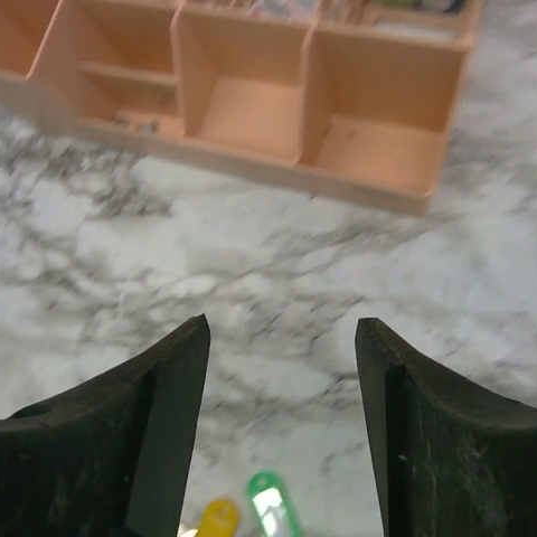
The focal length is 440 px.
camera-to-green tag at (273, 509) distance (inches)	10.6
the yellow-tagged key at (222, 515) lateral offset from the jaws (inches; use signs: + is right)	-1.7
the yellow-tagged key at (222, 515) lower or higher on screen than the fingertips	lower
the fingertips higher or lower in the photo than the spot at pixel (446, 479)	higher
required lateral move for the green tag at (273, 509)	left
